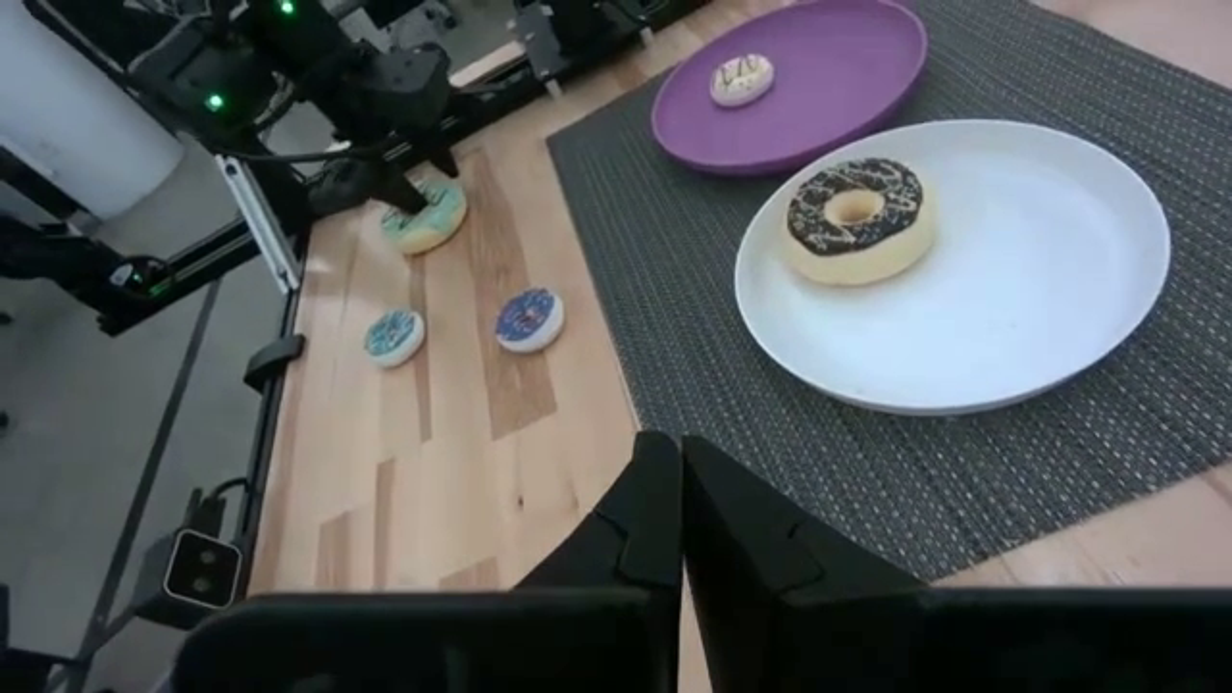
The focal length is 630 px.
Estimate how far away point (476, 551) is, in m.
0.345
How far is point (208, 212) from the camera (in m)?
2.838
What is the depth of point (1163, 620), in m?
0.035
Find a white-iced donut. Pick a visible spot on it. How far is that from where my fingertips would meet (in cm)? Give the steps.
Where the fingertips would meet: pixel (677, 457), depth ≈ 10.9 cm
White-iced donut: pixel (742, 79), depth ≈ 47.7 cm
Forward = object depth - fingertip depth = 47.7 - 10.9 = 36.8 cm
Right of the fingertips ≈ 8.5 cm
Down from the fingertips ≈ -22.7 cm
Total distance = sqrt(forward^2 + right^2 + down^2) = sqrt(36.8^2 + 8.5^2 + (-22.7)^2) = 44.1 cm
